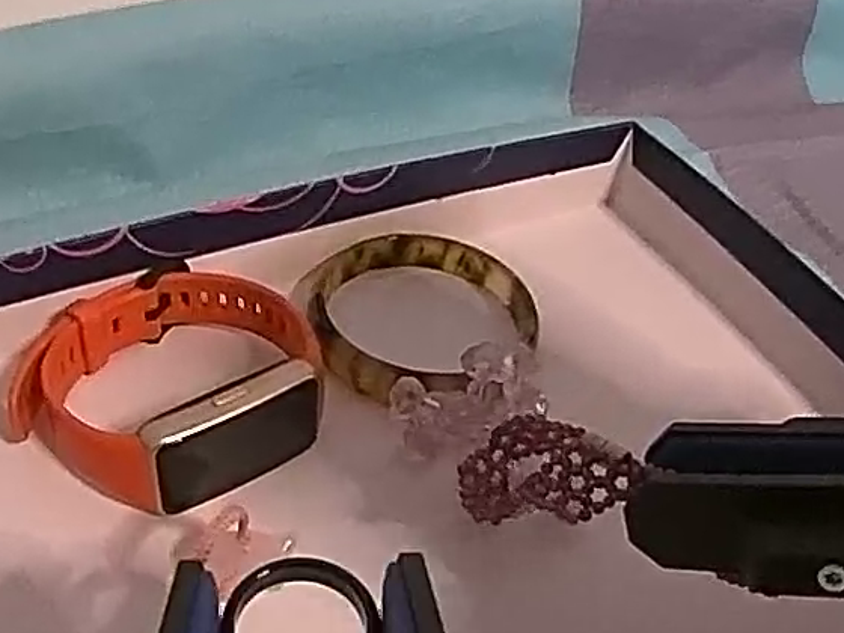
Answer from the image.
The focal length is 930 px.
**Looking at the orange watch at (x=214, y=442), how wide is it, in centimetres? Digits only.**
6.8

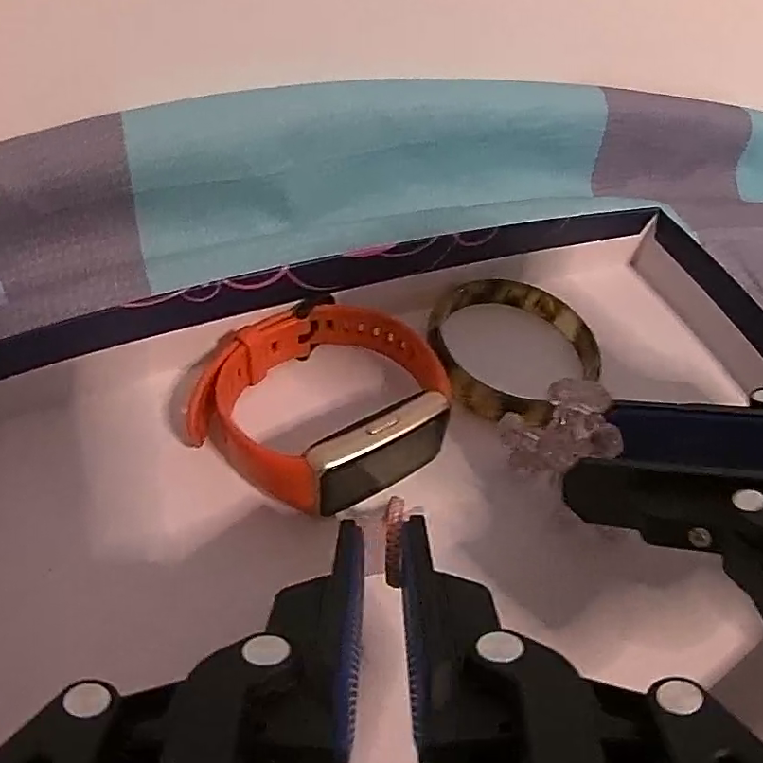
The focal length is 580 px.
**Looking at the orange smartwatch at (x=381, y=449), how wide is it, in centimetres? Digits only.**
6.8

